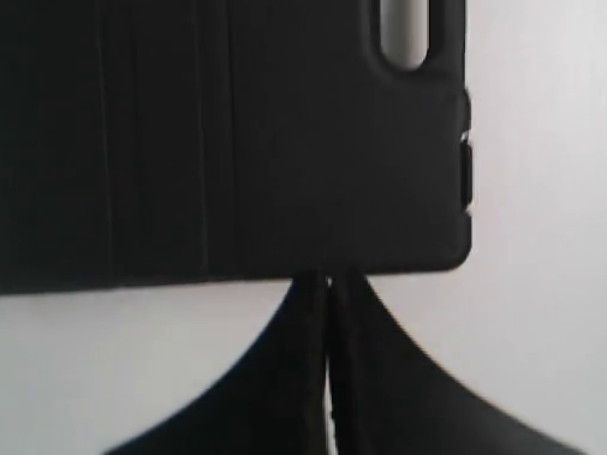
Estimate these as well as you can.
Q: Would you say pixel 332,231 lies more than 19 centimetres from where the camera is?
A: yep
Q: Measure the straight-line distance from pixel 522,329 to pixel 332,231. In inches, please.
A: 5.3 inches
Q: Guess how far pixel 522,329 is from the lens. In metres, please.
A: 0.320 metres
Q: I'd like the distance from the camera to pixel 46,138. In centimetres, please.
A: 24.5 centimetres
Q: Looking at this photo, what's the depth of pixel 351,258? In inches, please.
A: 10.0 inches
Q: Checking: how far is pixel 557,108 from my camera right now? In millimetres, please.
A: 301 millimetres
